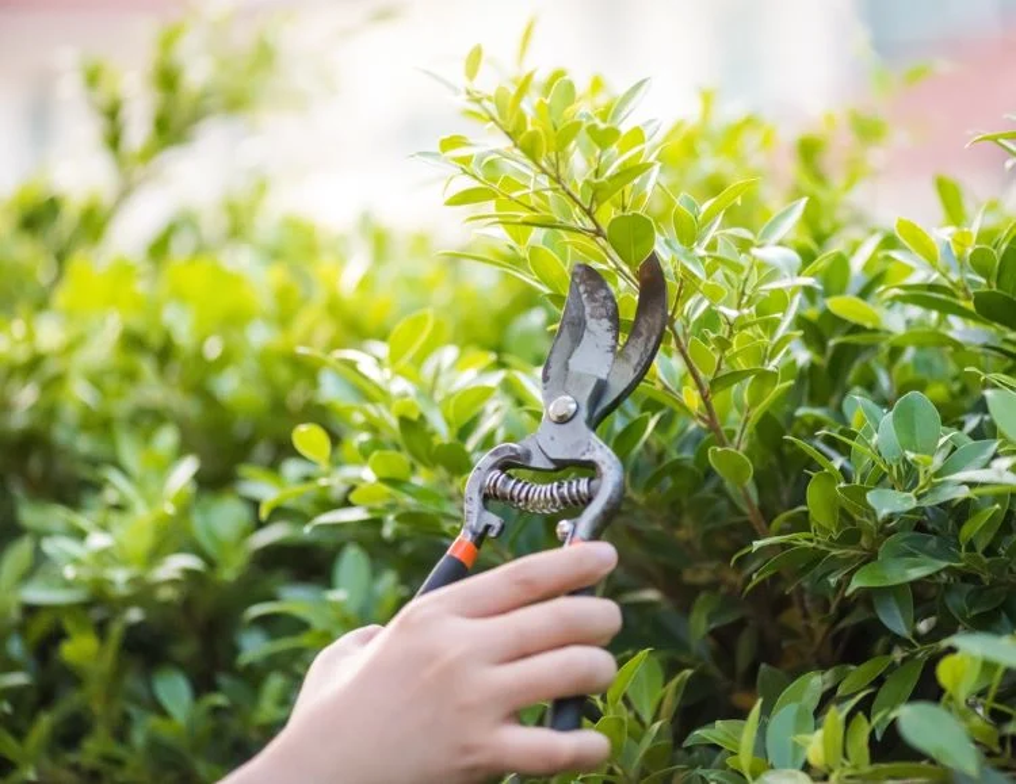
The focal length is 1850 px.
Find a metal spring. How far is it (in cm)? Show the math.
Location: (539, 492)
Opposite edges: (484, 489), (594, 496)
Size in pixels = sqrt((594 - 484)**2 + (496 - 489)**2) = 110 px
Real size ~ 4.3 cm
Depth = focal length * real size / size in pixels = 1850 * 4.3 / 110 = 72.3 cm
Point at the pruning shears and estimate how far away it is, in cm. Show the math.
Location: (568, 432)
Opposite edges: (547, 721), (653, 253)
Size in pixels = sqrt((653 - 547)**2 + (721 - 253)**2) = 480 px
Real size ~ 19.4 cm
Depth = focal length * real size / size in pixels = 1850 * 19.4 / 480 = 74.8 cm
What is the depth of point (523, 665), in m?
0.686
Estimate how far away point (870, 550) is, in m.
0.783
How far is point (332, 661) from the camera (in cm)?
74.1
